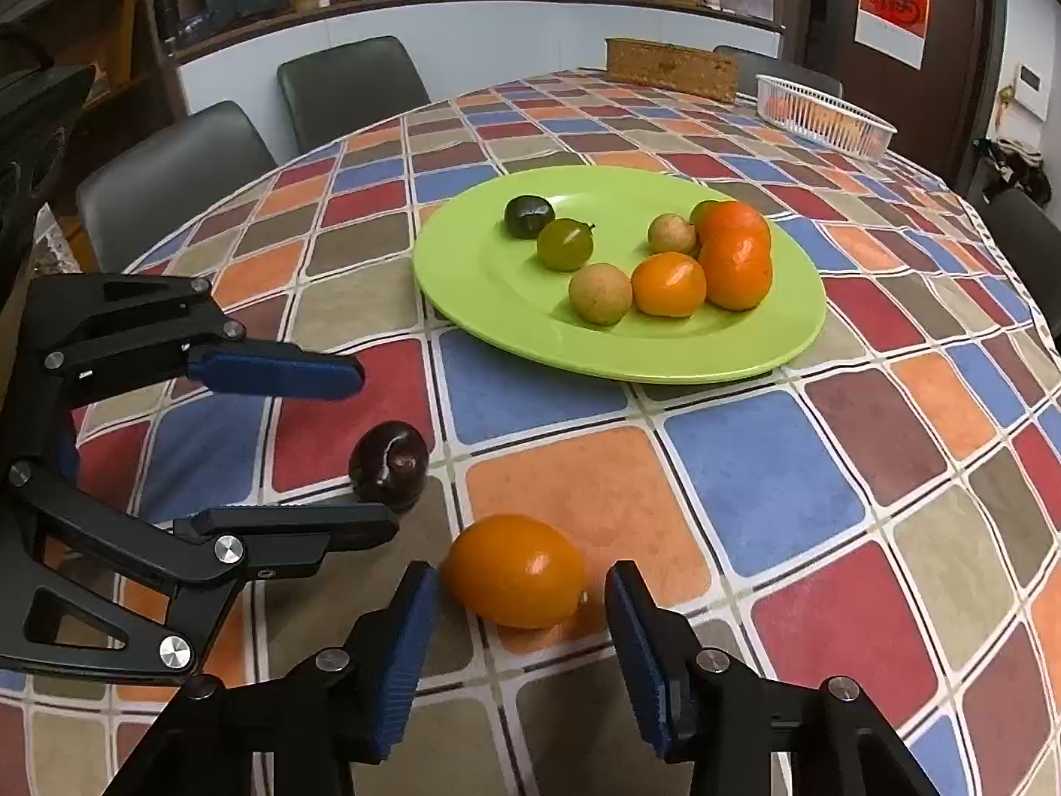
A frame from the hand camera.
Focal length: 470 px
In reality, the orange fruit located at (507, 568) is 3.6 centimetres wide.
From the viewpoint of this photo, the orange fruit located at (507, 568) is 11.2 centimetres away.
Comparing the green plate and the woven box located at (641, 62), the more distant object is the woven box.
